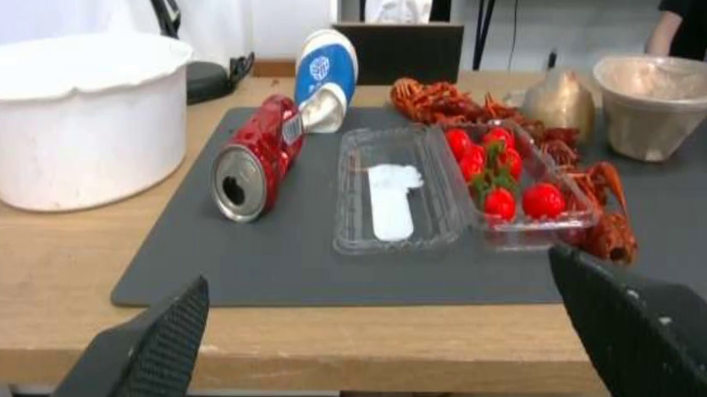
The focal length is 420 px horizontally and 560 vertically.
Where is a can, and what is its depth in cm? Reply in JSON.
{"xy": [250, 168], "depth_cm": 35.7}
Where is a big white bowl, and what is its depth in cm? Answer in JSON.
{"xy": [72, 121], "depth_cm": 34.9}
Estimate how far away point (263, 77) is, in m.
0.79
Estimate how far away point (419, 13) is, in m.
0.74
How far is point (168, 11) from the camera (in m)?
0.67
